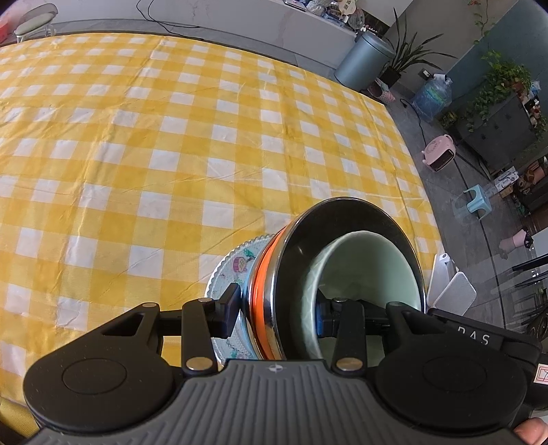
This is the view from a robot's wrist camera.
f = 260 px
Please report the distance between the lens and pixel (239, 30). 121.0 cm.
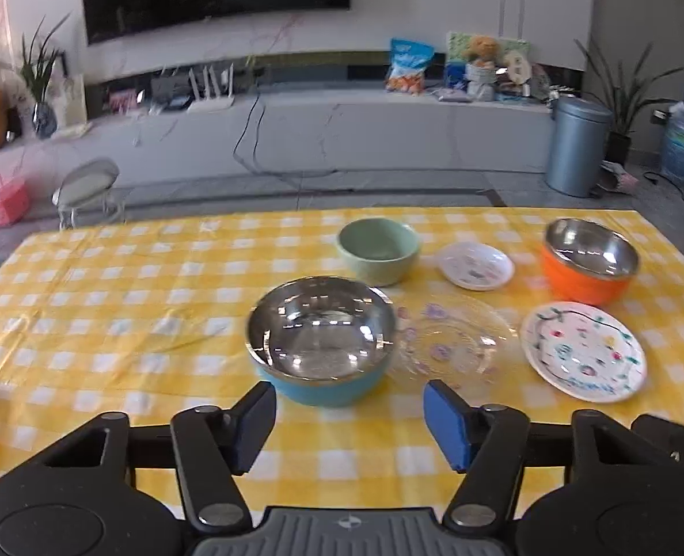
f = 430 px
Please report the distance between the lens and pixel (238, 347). 43.1 cm.
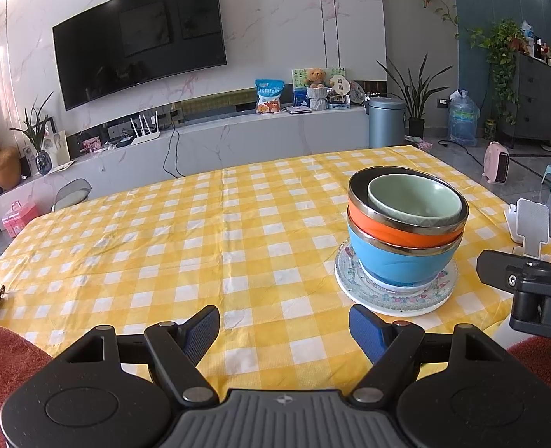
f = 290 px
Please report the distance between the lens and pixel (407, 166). 62.0 cm.
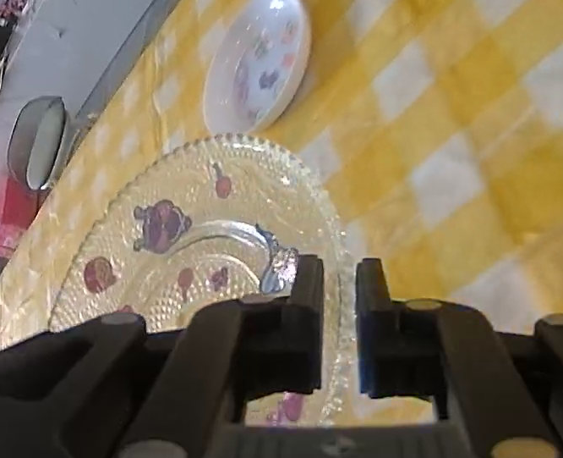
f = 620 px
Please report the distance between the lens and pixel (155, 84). 50.9 cm.
